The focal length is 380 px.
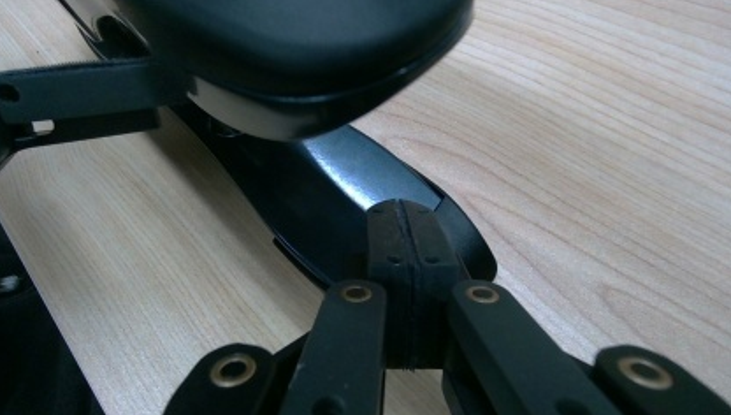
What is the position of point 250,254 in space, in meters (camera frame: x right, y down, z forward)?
(-0.042, 0.017, 0.139)

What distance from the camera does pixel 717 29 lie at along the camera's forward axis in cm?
14.8

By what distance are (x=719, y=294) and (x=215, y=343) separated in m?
0.15

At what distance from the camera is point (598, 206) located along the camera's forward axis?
12.6cm

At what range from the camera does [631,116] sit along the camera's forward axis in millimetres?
138

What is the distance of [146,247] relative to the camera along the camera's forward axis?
148mm

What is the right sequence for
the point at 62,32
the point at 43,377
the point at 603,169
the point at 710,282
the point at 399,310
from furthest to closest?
the point at 62,32 > the point at 43,377 > the point at 603,169 > the point at 710,282 > the point at 399,310

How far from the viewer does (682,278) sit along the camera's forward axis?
113mm

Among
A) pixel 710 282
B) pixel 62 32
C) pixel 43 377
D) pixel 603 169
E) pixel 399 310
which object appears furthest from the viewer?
pixel 62 32

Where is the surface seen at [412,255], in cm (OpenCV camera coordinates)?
(0.8, 0.8, 6.6)

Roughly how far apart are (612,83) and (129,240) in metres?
0.20

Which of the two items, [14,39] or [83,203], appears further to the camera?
[14,39]

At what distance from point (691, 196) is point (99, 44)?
0.24 meters

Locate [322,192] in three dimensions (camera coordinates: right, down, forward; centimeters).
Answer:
(-1.4, -0.5, 12.8)

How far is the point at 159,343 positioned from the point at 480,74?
0.520ft

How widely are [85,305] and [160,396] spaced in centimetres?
5.0

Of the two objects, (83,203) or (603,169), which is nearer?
(603,169)

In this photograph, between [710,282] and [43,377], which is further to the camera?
[43,377]

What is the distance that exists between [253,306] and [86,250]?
0.08m

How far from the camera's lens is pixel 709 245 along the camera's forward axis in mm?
115

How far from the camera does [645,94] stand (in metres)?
0.14

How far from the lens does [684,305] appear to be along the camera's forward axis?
110mm

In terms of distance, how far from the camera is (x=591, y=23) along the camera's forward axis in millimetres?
159
